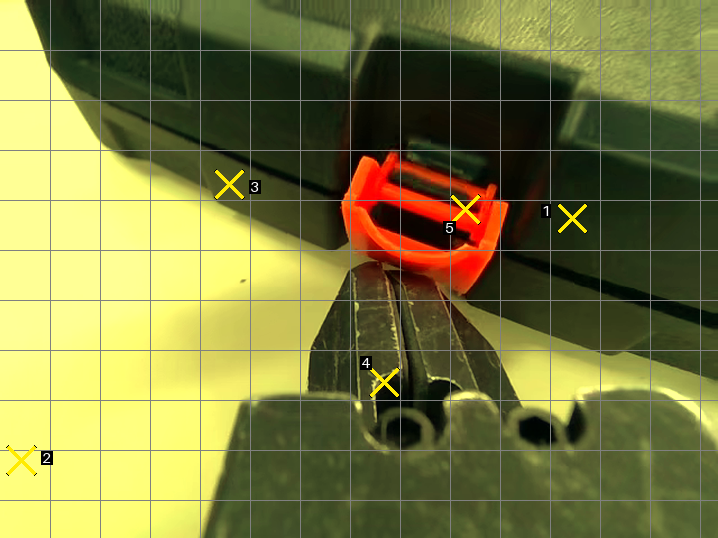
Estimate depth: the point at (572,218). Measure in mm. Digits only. 76
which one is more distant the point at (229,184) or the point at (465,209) point at (229,184)
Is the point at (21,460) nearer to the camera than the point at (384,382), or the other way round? point at (384,382)
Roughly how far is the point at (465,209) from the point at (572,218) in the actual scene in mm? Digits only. 18
